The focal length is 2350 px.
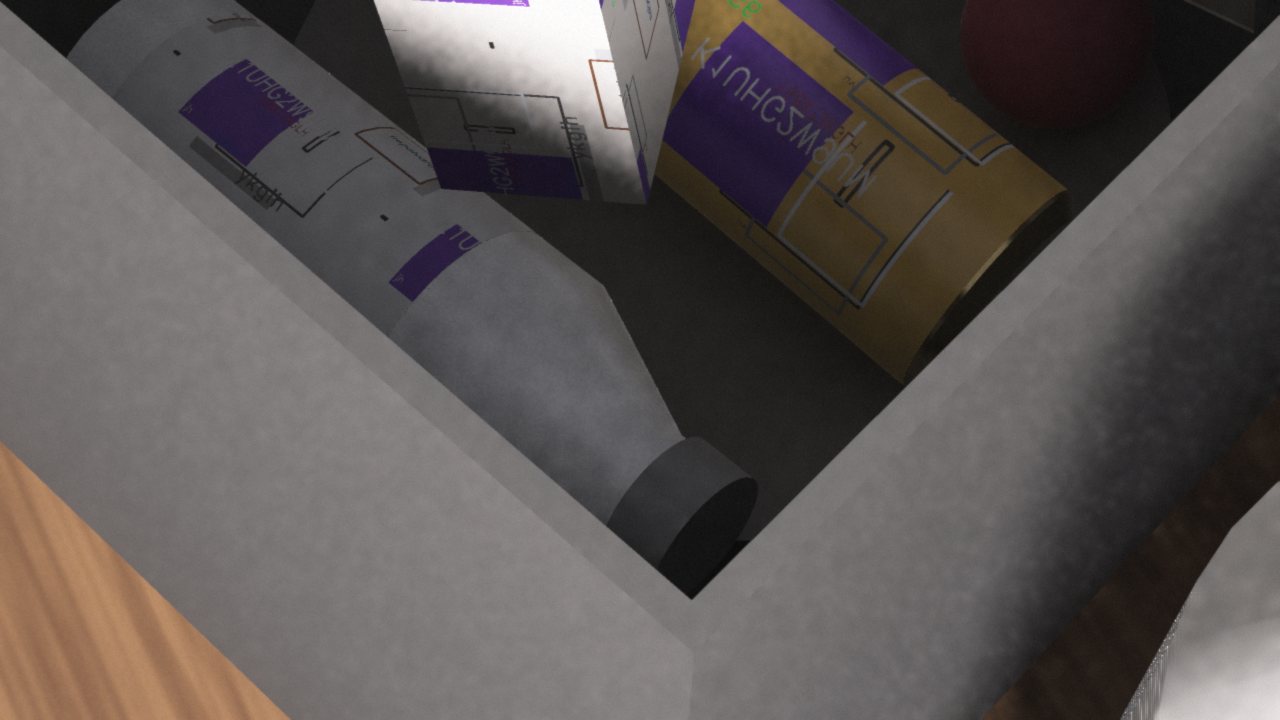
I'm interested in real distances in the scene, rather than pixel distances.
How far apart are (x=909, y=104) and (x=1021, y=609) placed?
0.111 m

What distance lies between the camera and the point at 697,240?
1.756 feet

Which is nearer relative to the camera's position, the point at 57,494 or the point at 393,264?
the point at 393,264

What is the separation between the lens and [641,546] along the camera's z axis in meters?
0.433

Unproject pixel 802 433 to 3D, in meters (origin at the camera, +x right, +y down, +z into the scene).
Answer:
(0.035, 0.016, 0.505)

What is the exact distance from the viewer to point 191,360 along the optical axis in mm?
338

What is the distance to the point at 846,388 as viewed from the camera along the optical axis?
51.5 centimetres

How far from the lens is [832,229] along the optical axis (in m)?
0.477

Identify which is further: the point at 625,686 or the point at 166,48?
the point at 166,48

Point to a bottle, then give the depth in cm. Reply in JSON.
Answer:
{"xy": [426, 268], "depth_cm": 44.6}

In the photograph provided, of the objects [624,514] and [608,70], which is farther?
[624,514]

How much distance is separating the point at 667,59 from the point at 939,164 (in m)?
0.089

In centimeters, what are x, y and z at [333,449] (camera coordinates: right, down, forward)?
(-4.1, 1.2, 31.4)

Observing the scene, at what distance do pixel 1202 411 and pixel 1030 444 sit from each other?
0.411ft

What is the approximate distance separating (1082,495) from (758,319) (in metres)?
0.137

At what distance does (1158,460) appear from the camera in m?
0.445

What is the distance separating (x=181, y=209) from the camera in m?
0.289

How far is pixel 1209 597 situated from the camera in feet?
0.812
